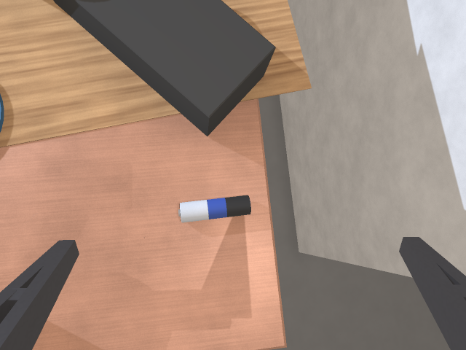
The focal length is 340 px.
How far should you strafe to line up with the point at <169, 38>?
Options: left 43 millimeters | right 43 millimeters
left 43 millimeters
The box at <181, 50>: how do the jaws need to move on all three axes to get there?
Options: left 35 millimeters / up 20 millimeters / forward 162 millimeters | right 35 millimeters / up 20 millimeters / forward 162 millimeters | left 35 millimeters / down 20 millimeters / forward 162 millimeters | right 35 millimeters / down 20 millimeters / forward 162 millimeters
left 35 millimeters / up 20 millimeters / forward 162 millimeters
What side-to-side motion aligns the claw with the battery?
left 15 millimeters
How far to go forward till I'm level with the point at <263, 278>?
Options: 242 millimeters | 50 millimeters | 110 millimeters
110 millimeters
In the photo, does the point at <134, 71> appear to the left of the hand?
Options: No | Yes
Yes
